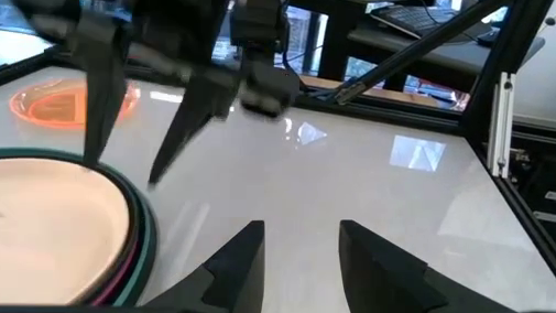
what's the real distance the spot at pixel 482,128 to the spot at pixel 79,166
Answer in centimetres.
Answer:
Roughly 54.6 cm.
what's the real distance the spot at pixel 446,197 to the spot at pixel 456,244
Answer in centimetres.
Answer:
Roughly 8.0 cm.
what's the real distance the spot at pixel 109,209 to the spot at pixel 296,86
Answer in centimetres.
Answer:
Roughly 17.9 cm.
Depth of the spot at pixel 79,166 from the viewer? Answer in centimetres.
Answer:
29.9 cm or so.
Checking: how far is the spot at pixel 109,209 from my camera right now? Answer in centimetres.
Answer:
Maybe 28.0 cm.
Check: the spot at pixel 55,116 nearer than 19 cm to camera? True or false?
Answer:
false
